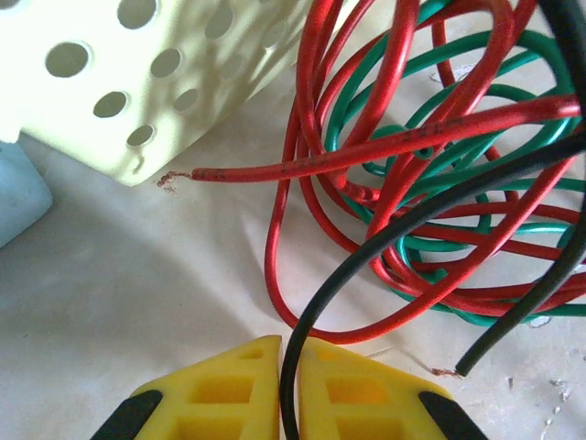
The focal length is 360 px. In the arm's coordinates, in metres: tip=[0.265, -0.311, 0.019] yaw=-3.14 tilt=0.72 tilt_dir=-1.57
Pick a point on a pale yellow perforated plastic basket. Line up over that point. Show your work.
Pale yellow perforated plastic basket: at (119, 82)
Spot straight below the gripper: (289, 352)
Error right in the picture ≈ -0.034 m
Error up in the picture ≈ 0.053 m
Picture right, in the arm's axes = (cos(yaw), sin(yaw)) = (cos(-3.14), sin(-3.14)) = (-1.000, -0.002)
Picture up, in the arm's axes = (-sin(yaw), cos(yaw)) = (0.002, -1.000)
Move = error right × picture right + error up × picture up = -0.034 × (-1.000, -0.002) + 0.053 × (0.002, -1.000) = (0.034, -0.053) m
Goal = tip + move = (0.265, -0.311) + (0.034, -0.053) = (0.299, -0.364) m
Distance to move = √(0.034² + (-0.053)²) = 0.063 m
Lined up already (within 0.02 m)? 0.063 ≥ 0.02, so no
